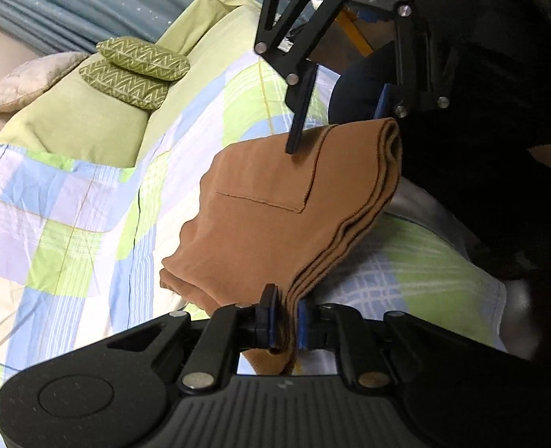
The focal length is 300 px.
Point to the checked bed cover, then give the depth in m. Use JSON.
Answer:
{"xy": [67, 221], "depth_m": 0.554}

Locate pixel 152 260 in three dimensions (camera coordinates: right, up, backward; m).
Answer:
(-0.153, -0.045, -0.352)

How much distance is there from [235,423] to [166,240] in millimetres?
323

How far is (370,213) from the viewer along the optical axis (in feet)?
0.491

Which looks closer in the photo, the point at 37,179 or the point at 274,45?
the point at 274,45

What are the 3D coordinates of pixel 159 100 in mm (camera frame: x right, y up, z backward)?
(-429, 448, -983)

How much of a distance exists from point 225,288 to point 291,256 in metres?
0.053

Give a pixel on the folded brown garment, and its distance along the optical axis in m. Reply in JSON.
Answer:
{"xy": [288, 209], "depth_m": 0.189}

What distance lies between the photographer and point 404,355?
7.3cm

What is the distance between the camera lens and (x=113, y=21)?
3.693 feet

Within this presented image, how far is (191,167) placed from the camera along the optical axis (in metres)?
0.383

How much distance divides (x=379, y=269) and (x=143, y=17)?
168.5 cm

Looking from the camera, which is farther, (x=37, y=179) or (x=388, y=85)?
(x=37, y=179)

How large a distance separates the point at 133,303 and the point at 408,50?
1.264 feet

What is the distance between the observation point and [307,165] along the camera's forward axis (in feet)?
0.614

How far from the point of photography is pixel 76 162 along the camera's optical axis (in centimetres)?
63.5

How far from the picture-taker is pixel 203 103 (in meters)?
0.475

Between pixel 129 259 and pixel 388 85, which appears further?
pixel 129 259

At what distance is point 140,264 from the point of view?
0.369 m
